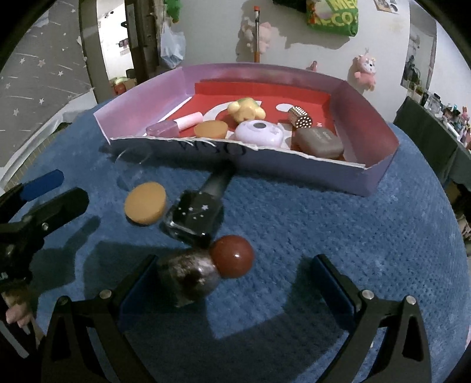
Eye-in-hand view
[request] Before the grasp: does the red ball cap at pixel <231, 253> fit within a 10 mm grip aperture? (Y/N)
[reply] N
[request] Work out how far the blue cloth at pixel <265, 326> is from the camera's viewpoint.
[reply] 88 mm
